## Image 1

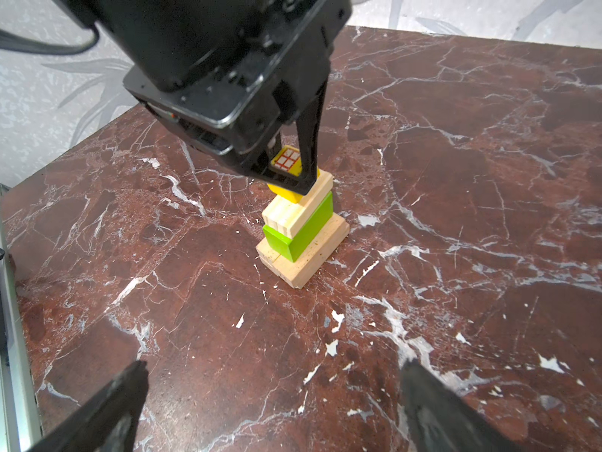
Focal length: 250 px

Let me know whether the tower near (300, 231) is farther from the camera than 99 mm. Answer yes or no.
Yes
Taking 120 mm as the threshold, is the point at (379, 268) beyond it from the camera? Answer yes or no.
Yes
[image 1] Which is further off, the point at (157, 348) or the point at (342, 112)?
point at (342, 112)
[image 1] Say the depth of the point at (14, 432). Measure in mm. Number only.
196
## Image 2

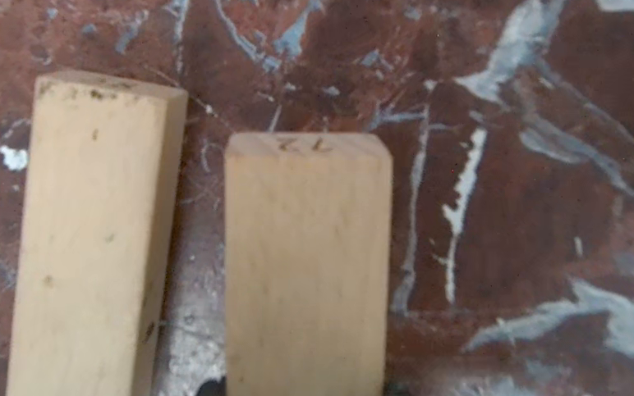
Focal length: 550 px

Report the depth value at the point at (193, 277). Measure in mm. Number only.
119
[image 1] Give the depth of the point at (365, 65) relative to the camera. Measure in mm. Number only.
446
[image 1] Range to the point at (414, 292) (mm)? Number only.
228
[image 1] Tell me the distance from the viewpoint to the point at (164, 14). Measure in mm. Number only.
74
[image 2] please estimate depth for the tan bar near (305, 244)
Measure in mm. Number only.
85
